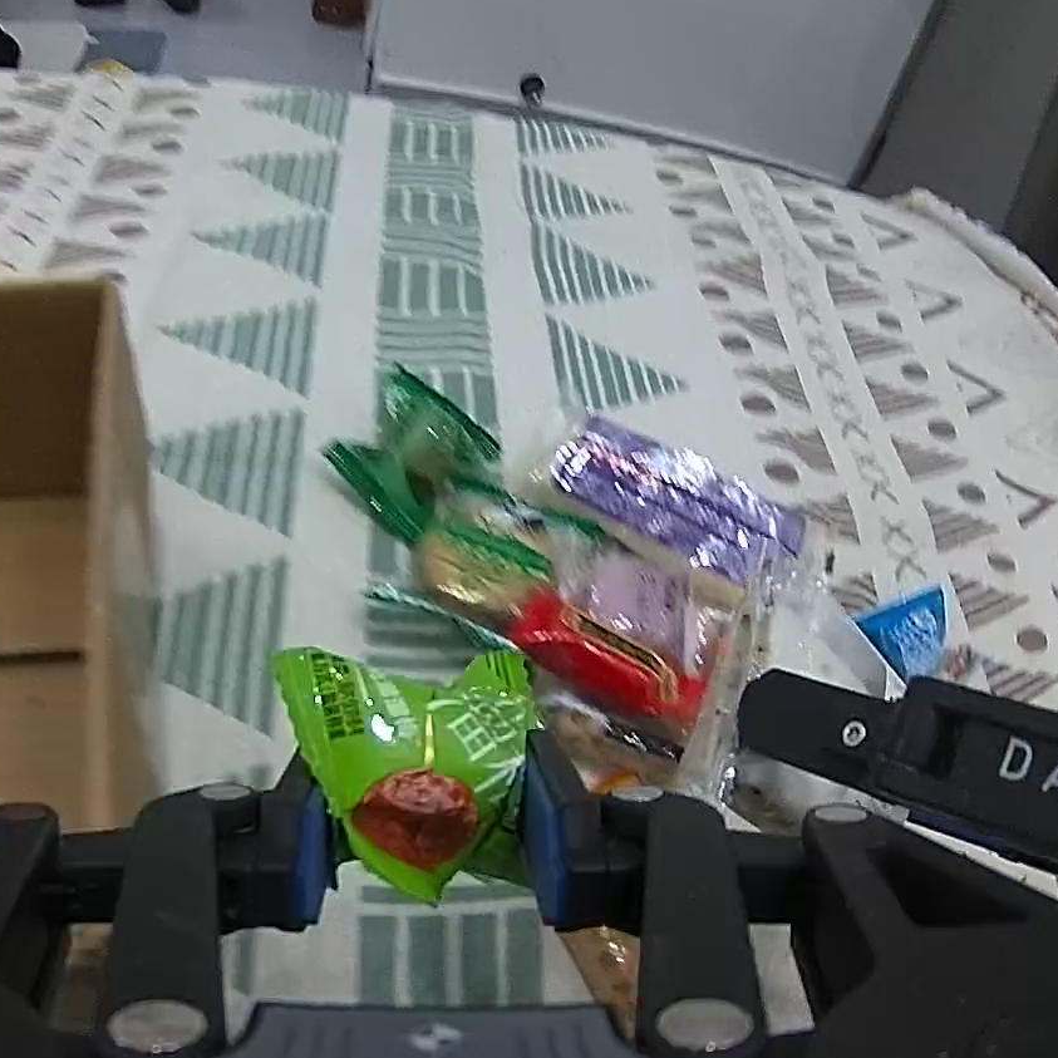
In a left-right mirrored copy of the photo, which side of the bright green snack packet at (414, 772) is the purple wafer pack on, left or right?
left
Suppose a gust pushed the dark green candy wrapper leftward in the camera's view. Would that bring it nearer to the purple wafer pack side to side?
no
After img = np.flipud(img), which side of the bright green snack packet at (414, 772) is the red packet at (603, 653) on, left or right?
right
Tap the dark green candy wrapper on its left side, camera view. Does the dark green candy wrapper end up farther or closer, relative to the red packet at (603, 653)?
closer
